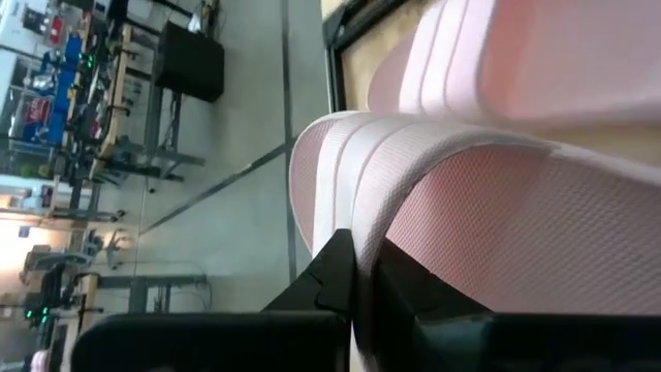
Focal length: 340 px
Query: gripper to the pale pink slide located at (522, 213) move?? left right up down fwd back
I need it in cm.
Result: Right: 6.0 centimeters, up: 0.5 centimeters, forward: 1.6 centimeters.
